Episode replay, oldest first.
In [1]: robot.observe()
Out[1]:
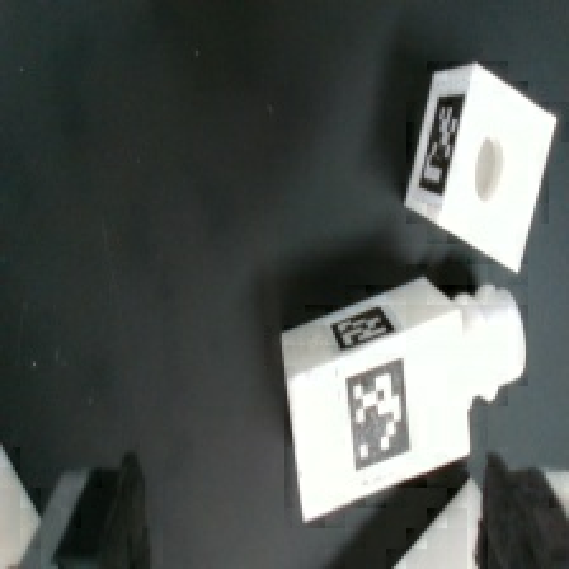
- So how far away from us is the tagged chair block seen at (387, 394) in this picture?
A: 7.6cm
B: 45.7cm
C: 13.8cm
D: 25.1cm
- C
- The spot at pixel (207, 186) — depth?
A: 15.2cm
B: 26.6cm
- A
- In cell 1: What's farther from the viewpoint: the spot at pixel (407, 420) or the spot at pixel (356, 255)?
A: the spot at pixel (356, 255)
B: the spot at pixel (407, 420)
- A
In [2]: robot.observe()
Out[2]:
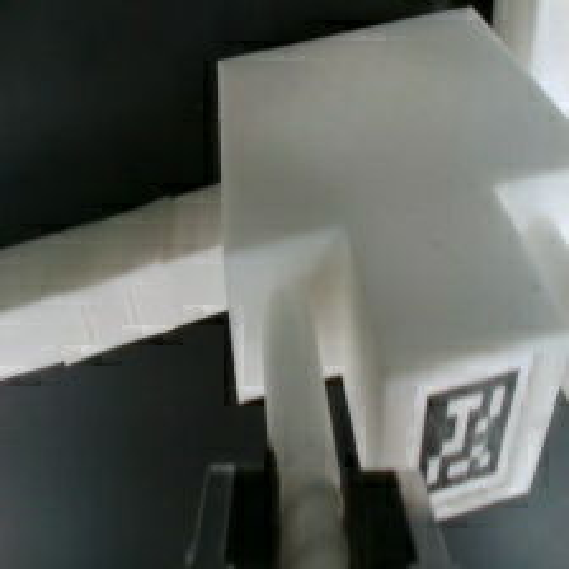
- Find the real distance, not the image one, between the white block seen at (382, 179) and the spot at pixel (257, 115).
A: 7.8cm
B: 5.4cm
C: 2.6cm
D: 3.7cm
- D
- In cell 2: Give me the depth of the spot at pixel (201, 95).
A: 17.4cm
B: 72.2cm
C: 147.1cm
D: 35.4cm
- A
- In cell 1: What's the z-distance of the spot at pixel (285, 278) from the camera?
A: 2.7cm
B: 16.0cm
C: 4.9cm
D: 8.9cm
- B
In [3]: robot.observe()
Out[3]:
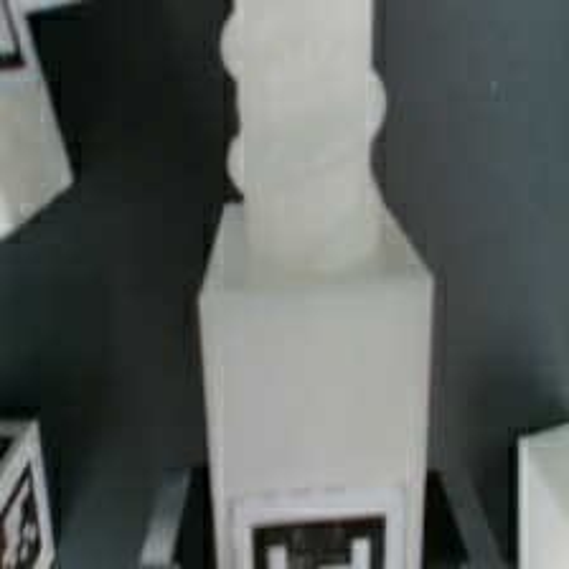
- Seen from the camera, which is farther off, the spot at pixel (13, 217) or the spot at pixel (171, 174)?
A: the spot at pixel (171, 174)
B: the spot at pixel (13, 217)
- A
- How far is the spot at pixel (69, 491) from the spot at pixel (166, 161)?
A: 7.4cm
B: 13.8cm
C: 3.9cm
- A
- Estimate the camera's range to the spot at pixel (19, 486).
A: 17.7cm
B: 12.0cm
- B
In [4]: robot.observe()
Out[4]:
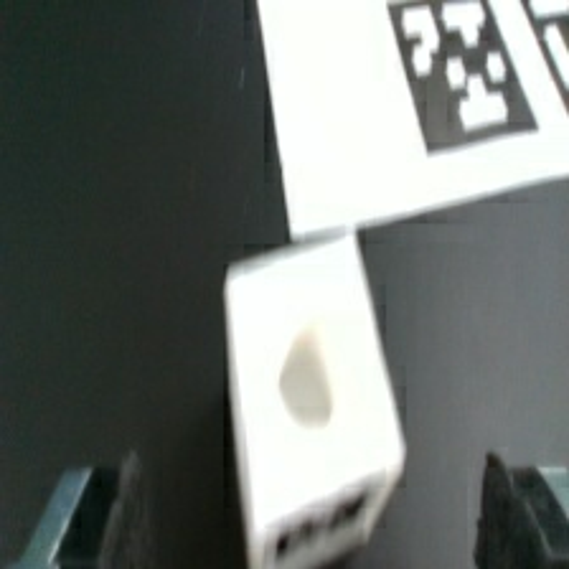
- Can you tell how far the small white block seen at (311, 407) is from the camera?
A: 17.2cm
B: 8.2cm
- B
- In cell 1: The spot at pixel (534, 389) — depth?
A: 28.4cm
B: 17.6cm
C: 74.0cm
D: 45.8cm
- B
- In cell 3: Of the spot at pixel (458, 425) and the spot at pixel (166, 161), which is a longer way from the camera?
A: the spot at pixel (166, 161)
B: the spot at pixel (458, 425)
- B
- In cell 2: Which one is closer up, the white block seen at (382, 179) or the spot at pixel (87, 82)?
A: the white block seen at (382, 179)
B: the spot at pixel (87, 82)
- A
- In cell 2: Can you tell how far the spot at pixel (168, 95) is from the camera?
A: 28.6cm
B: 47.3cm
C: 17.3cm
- C
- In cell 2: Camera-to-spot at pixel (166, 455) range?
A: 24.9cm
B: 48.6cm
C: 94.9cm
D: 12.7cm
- A
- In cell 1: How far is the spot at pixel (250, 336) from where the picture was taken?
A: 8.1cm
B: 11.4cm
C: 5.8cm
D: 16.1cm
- D
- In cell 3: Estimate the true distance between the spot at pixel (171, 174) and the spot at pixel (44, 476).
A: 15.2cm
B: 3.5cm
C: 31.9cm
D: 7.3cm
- D
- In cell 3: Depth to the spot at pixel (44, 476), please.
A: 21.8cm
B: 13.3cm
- B
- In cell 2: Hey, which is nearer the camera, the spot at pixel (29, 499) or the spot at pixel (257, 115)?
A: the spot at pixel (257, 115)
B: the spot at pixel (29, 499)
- A
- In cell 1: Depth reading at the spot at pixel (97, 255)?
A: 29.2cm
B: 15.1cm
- B
